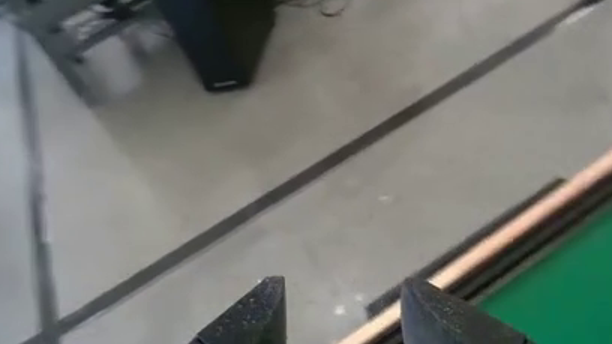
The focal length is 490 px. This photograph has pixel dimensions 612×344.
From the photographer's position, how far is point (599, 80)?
5.709 ft

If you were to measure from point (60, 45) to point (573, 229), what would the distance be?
108.58 inches

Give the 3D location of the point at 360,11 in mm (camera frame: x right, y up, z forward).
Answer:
(280, 816, 2566)

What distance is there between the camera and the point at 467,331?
0.250 feet

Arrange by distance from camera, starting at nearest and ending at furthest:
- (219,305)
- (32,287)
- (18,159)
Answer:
(219,305) < (32,287) < (18,159)

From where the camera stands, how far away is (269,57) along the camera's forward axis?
2534 mm

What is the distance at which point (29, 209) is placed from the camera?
2289 millimetres

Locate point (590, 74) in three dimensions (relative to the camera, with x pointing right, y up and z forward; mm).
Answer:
(1016, 346, 1772)

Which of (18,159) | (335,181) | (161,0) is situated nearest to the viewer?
(335,181)

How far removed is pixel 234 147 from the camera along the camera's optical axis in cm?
211.6

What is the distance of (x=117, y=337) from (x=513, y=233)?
1.503 meters

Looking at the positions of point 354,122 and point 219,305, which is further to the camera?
point 354,122

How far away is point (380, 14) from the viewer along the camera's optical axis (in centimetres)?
249.0

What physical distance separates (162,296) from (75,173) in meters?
1.037

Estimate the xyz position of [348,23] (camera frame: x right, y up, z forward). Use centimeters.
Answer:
(21.5, 74.3, 252.4)

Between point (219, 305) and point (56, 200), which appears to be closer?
point (219, 305)

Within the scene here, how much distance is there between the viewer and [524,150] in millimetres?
1619

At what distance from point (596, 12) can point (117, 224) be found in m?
2.130

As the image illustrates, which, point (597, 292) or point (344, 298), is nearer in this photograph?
point (597, 292)

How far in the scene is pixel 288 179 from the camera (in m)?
1.877

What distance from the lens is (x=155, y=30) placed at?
312.9 cm

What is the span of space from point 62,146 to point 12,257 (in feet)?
2.324

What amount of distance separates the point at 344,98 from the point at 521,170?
0.828m
